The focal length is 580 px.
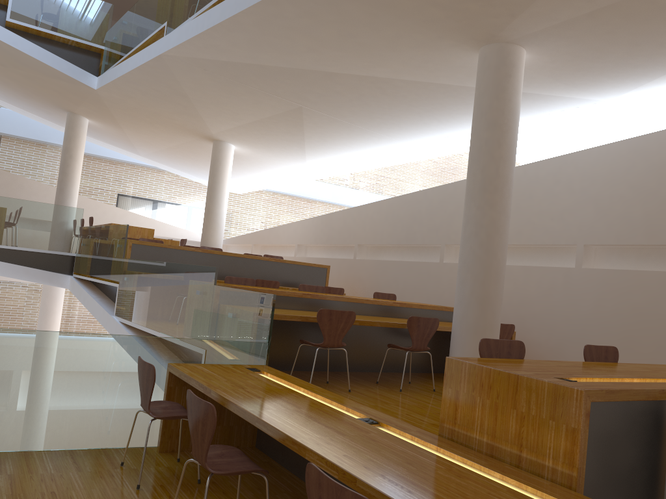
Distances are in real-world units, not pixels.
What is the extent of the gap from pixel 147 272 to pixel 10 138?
8796 millimetres

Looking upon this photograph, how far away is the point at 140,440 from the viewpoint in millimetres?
4003

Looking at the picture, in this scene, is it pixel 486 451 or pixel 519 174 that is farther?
pixel 519 174

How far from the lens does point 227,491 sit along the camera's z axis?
133 inches

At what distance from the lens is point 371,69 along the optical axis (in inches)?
258

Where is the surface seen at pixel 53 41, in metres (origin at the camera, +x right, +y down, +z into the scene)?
(-4.71, -3.51, 9.73)

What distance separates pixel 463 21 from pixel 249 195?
10298mm

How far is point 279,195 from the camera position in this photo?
521 inches

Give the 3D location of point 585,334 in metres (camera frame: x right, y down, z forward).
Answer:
(2.72, 0.92, 6.22)

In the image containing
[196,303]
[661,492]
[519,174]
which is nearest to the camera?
[661,492]

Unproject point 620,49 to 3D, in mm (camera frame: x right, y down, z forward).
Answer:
(2530, -1764, 5070)

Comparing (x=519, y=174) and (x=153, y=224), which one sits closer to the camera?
(x=519, y=174)

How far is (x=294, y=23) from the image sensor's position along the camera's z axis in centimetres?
556

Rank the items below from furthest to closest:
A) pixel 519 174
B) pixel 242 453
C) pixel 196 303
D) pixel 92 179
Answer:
pixel 92 179, pixel 519 174, pixel 196 303, pixel 242 453

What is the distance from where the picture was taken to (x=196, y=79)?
313 inches

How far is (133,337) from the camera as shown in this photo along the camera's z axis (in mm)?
3978

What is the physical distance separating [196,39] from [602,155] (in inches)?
185

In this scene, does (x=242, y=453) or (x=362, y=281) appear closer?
(x=242, y=453)

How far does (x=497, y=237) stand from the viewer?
5153 millimetres

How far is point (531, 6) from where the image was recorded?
14.8 ft

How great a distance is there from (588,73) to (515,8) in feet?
5.06

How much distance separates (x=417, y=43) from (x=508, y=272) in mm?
3132

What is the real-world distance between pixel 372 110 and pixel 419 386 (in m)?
4.00
